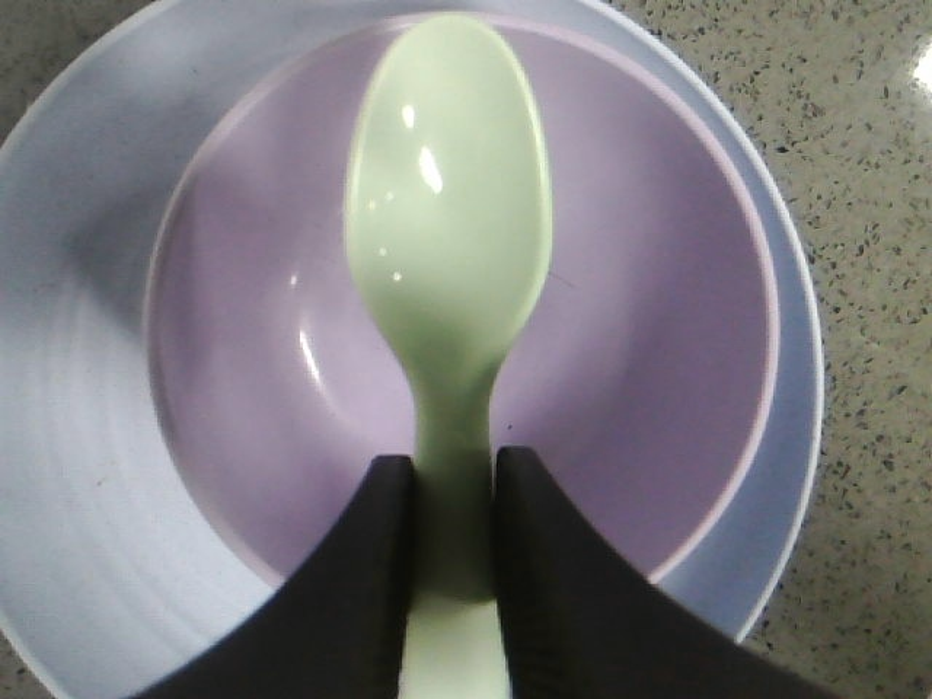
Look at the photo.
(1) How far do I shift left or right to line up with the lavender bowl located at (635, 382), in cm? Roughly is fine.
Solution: Close to 5 centimeters right.
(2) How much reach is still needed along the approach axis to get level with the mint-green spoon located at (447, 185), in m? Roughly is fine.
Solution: 0.02 meters along the approach axis.
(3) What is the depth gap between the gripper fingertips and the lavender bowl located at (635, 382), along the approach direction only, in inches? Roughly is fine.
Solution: 3 inches ahead.
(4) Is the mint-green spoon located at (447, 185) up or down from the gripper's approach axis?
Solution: Go up.
